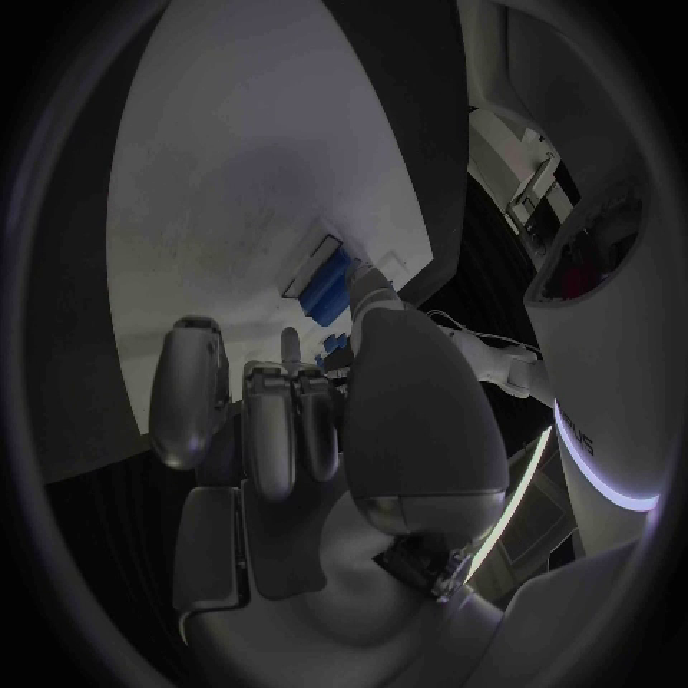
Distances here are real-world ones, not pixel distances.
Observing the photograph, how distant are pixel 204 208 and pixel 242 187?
0.022 metres

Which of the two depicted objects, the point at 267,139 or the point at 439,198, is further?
the point at 439,198

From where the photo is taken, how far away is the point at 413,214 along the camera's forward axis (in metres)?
0.176

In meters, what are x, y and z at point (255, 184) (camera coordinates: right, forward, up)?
(-0.043, 0.082, 0.066)

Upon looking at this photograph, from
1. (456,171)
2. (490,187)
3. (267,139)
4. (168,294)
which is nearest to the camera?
(267,139)

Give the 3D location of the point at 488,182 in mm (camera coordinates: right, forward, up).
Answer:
(1001, 891, 860)

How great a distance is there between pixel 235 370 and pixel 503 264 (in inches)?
56.33

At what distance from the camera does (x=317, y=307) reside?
17.6cm

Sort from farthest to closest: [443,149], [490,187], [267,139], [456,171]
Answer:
[490,187] > [456,171] > [443,149] > [267,139]

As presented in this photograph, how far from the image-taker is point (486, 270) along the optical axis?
964mm

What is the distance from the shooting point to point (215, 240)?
9.2 centimetres

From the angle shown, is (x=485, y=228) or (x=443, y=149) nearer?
(x=443, y=149)

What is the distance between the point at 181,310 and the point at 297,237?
94mm

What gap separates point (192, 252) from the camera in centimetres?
8.8

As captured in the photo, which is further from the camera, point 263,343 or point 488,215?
point 488,215

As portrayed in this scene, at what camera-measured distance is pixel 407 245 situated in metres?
0.225

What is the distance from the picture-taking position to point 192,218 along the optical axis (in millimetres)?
74

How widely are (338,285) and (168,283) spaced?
129 mm

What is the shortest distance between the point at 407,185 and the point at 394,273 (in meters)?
0.119

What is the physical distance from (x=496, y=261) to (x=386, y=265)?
1.226 m

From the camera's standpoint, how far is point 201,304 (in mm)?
120

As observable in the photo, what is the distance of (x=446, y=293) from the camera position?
1062 mm

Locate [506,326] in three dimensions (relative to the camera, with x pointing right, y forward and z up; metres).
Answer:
(1.032, 0.921, 0.085)
